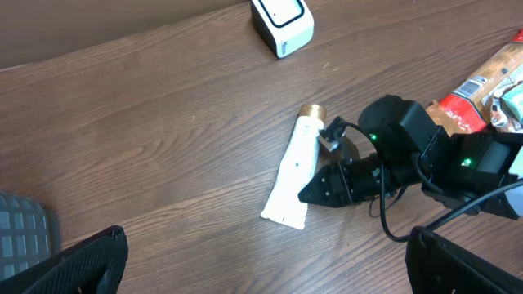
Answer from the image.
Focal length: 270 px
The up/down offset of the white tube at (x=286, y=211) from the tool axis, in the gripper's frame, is 0.223 m down.
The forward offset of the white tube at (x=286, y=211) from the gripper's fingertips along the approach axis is 0.288 m.
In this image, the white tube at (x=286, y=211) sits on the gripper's right.
